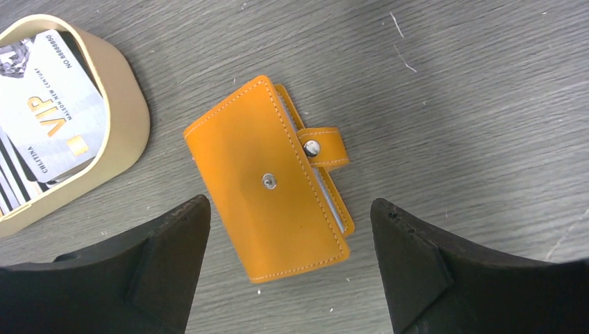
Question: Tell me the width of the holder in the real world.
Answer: roughly 84 mm

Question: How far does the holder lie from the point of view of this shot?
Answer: roughly 162 mm

